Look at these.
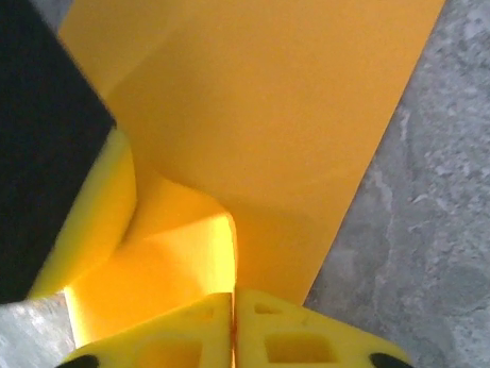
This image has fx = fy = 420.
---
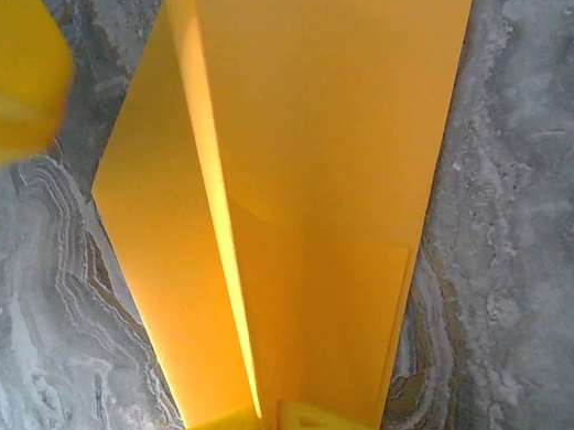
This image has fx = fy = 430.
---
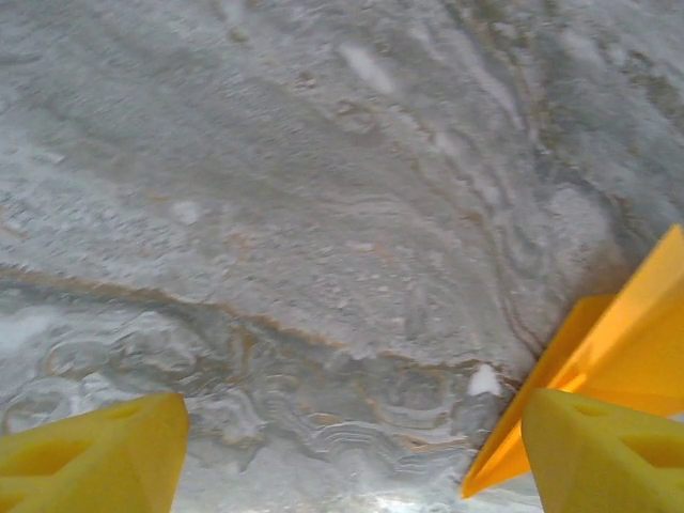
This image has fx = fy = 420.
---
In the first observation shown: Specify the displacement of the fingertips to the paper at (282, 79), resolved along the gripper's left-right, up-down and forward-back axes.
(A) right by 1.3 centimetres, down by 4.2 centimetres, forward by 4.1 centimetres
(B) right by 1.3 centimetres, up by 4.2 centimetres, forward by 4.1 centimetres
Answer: (B) right by 1.3 centimetres, up by 4.2 centimetres, forward by 4.1 centimetres
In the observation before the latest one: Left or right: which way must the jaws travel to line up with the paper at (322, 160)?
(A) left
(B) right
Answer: (B) right
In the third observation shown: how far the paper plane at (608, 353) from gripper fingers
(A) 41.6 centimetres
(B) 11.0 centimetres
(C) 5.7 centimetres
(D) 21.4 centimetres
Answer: (D) 21.4 centimetres
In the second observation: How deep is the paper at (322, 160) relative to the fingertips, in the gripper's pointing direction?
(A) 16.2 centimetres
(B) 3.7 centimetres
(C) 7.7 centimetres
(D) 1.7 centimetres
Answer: (B) 3.7 centimetres
